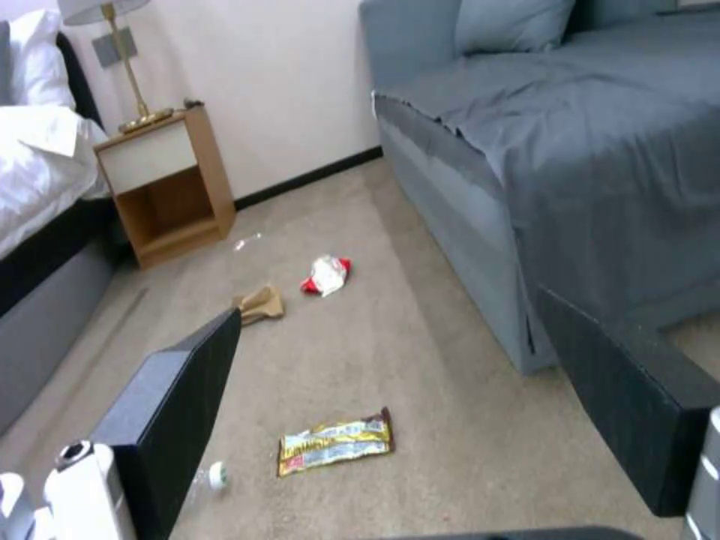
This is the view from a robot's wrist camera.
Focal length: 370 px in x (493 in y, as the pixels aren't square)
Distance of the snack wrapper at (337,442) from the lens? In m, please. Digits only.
0.628

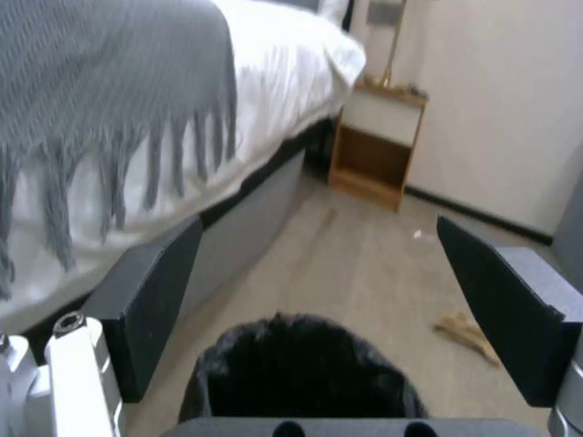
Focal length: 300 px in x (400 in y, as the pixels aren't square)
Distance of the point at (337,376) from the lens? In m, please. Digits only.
0.394

